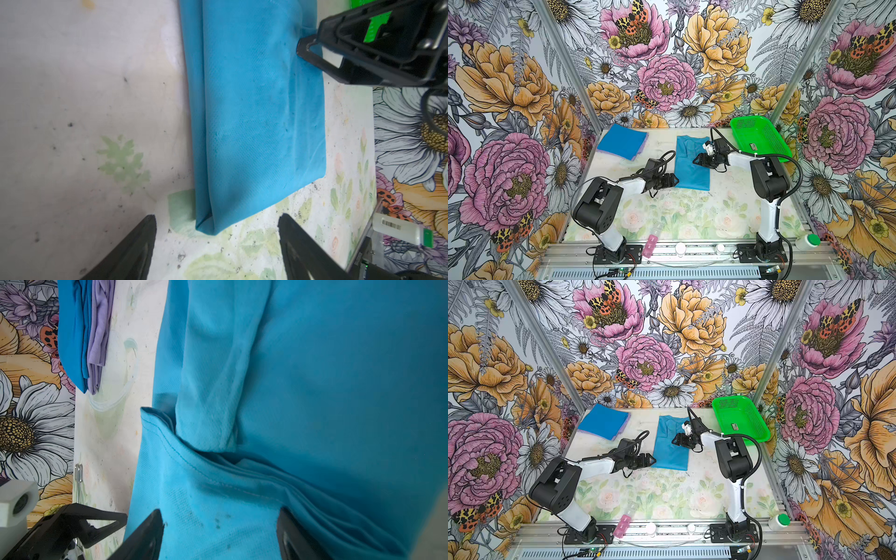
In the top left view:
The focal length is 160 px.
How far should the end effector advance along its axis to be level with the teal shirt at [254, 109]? 6 centimetres.
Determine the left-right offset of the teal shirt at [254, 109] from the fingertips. Right 3 centimetres.
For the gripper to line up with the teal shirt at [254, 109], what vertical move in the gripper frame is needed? Up 5 centimetres.
